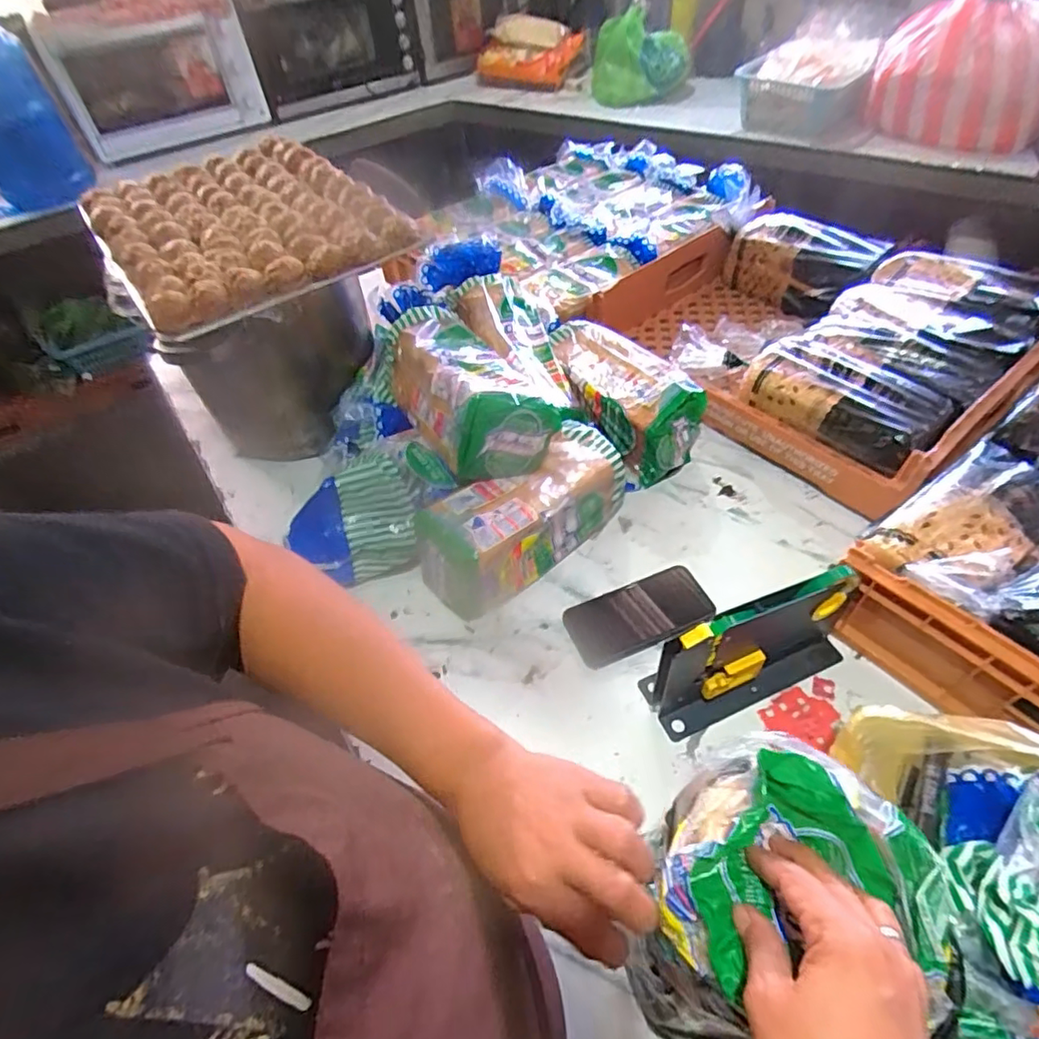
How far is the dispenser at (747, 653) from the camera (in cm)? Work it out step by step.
Opposite edges: (642, 694), (857, 585)
Actual size parallel to the image plane ≈ 23.8 cm
Apparent size = √((857 − 642)² + (694 − 585)²) = 241 px
Focal length ≈ 580 px
Distance from the camera = focal length × actual size ÷ apparent size = 580 × 23.8 ÷ 241 = 57.3 cm
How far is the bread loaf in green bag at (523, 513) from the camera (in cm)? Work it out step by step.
Opposite edges: (423, 581), (620, 458)
Actual size parallel to the image plane ≈ 28.9 cm
Apparent size = √((620 − 423)² + (581 − 458)²) = 232 px
Distance from the camera = focal length × actual size ÷ apparent size = 580 × 28.9 ÷ 232 = 72.2 cm
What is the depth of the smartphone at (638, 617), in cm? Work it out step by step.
Opposite edges: (572, 643), (702, 588)
Actual size parallel to the image plane ≈ 16.4 cm
Apparent size = √((702 − 572)² + (643 − 588)²) = 141 px
Distance from the camera = focal length × actual size ÷ apparent size = 580 × 16.4 ÷ 141 = 67.5 cm
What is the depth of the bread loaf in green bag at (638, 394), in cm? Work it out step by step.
Opposite edges: (569, 321), (671, 475)
Actual size parallel to the image plane ≈ 27.0 cm
Apparent size = √((671 − 569)² + (475 − 321)²) = 185 px
Distance from the camera = focal length × actual size ÷ apparent size = 580 × 27.0 ÷ 185 = 84.6 cm
